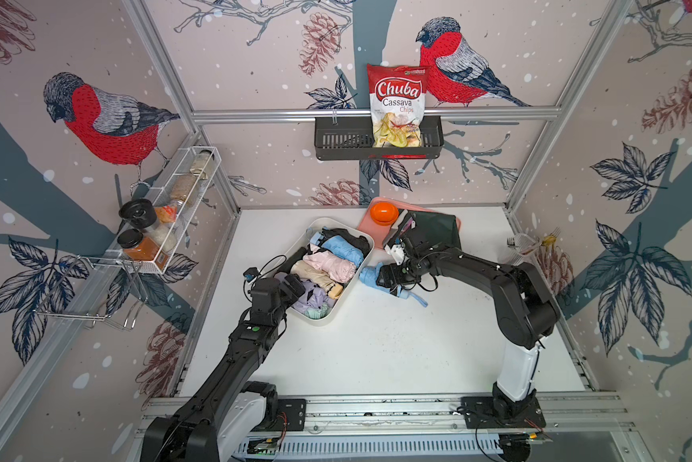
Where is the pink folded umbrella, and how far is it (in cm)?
(341, 270), 90.2 cm
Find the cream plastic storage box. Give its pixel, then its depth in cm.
(321, 222), 108.3 cm
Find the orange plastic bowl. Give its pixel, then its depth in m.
(382, 213), 1.151 m
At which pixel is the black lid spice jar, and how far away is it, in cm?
(139, 213), 62.8 cm
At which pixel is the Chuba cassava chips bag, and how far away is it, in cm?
(398, 94), 82.9 cm
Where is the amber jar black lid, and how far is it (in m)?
(134, 246), 0.603 m
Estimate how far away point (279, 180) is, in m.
1.18
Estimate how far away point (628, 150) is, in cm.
72.4
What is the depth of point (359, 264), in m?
0.95
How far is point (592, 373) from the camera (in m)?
0.85
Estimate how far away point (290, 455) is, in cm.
70.3
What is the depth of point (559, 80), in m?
0.89
